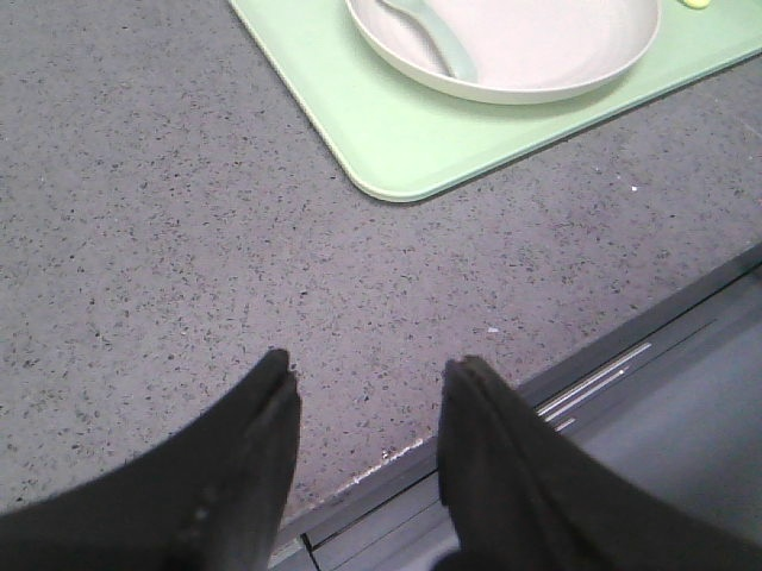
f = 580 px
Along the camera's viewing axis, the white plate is 418 millimetres out.
